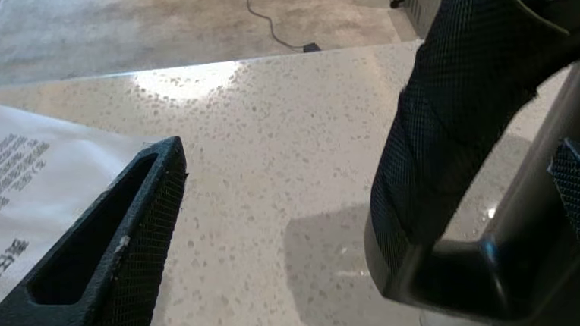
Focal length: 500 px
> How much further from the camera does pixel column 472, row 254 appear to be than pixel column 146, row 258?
3.2 inches.
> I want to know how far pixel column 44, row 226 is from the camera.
It's about 10.4 inches away.
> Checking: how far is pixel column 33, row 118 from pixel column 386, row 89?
Best guess: 9.1 inches.
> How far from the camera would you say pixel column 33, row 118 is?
It's 12.8 inches away.
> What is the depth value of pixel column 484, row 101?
Somewhere near 4.0 inches.
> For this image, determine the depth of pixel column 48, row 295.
Around 3.3 inches.
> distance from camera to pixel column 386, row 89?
Around 13.2 inches.
